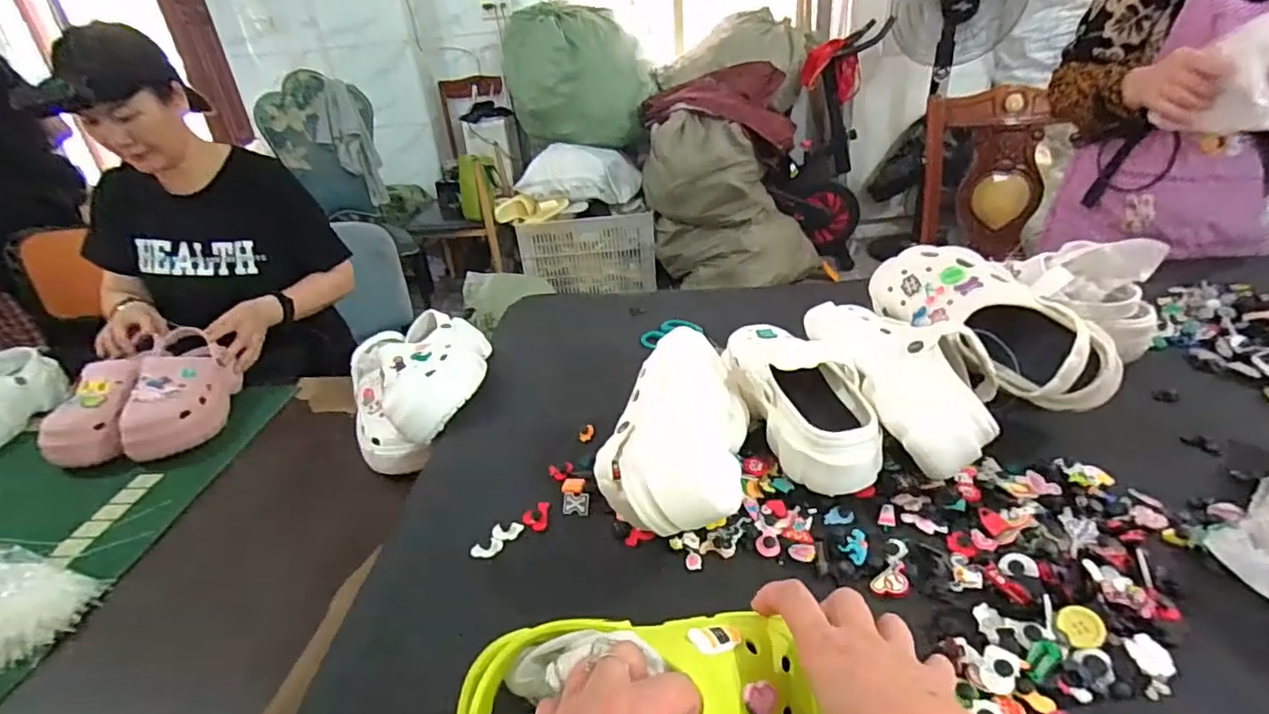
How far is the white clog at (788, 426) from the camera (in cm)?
65.1
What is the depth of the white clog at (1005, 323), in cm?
66.0
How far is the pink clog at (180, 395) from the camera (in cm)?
95.0
